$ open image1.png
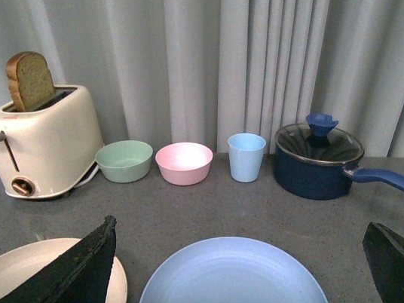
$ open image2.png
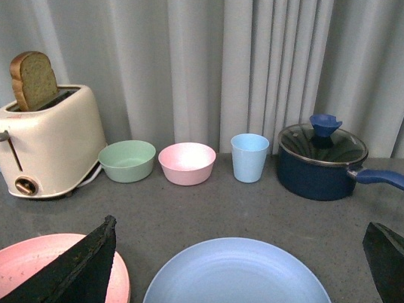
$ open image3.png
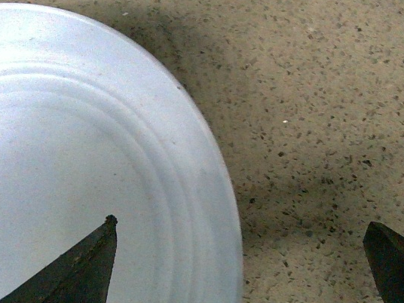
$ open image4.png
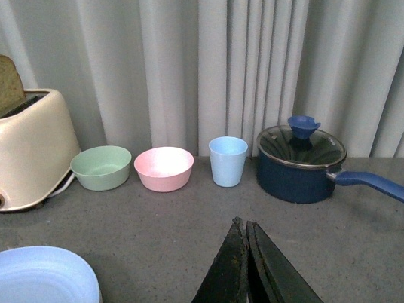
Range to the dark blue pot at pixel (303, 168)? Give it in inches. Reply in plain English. 19.9 in from the camera.
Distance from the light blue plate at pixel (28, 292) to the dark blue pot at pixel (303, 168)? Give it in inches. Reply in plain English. roughly 17.2 in
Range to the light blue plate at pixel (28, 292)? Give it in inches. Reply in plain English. The light blue plate at pixel (28, 292) sits about 14.5 in away.
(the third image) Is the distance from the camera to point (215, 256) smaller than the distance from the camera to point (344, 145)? Yes
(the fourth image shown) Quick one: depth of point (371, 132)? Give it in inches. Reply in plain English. Point (371, 132) sits about 26.6 in away.
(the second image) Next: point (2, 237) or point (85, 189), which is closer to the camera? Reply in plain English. That would be point (2, 237).
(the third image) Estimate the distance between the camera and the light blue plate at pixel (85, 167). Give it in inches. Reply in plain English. Looks like 5.4 in.
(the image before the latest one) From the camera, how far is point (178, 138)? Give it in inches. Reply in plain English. Approximately 4.7 in.
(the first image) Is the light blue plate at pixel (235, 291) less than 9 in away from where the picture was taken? No
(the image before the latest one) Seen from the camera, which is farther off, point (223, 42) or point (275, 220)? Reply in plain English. It would be point (223, 42).
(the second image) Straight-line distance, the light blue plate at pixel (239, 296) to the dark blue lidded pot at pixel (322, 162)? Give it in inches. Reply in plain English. It's about 10.6 in.
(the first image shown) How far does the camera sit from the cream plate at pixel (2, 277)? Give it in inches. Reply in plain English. Close to 15.5 in.
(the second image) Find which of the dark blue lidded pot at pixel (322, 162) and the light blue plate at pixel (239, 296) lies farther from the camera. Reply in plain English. The dark blue lidded pot is deeper.
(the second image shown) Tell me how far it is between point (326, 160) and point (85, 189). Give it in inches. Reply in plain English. Best guess: 17.9 in.
